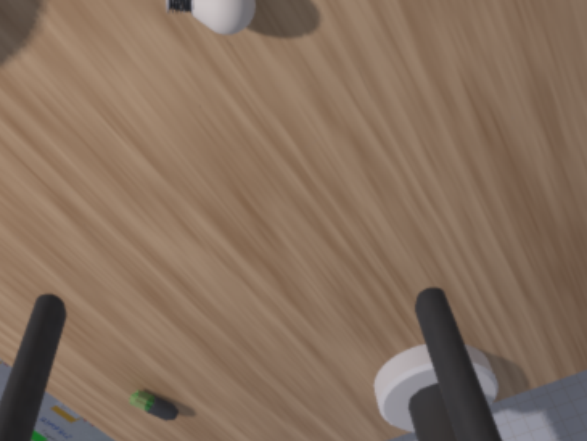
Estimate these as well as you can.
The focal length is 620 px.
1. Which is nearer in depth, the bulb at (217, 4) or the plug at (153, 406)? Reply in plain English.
The bulb is the nearer one.
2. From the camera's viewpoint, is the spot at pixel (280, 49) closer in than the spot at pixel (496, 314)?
Yes
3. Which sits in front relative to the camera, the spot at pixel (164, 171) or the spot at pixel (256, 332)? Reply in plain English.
The nearer one is the spot at pixel (164, 171).
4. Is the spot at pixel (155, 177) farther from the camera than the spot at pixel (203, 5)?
Yes
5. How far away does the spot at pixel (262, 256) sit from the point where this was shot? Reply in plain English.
Depth: 396mm.
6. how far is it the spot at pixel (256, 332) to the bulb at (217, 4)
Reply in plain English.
Just about 246mm.
